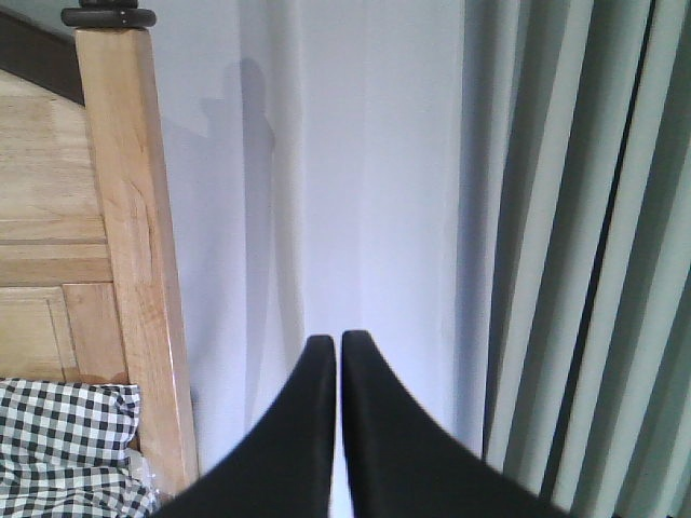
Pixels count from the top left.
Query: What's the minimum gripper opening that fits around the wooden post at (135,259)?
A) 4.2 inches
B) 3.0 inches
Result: B
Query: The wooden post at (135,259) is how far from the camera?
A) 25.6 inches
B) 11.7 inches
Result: A
